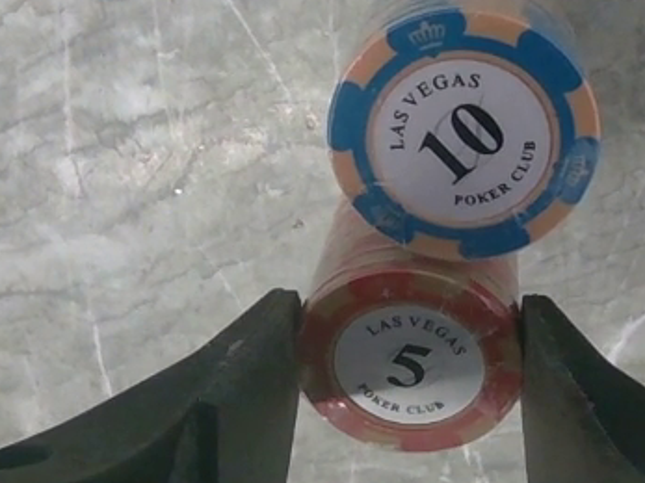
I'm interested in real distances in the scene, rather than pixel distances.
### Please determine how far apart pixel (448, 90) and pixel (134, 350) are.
6.1 in

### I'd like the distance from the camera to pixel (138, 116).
7.8 in

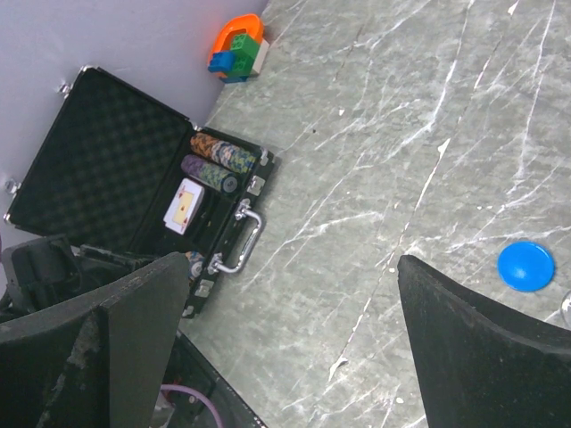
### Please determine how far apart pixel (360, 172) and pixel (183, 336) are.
15.6 in

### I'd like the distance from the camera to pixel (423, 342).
4.5 in

